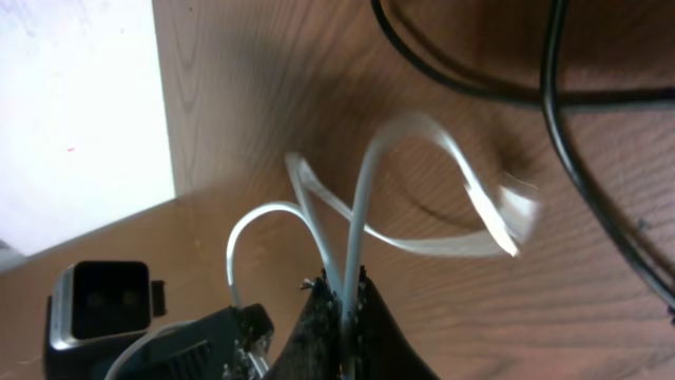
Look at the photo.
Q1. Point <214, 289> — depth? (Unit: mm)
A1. Roughly 890 millimetres.

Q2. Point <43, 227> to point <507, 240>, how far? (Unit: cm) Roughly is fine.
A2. approx 92 centimetres

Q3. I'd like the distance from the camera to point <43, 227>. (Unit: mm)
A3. 739 millimetres.

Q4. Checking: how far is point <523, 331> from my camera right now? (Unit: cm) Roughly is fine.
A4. I'd say 18 centimetres.

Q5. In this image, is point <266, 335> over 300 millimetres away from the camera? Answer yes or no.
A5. no

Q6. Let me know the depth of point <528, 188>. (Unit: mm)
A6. Depth: 146 millimetres.

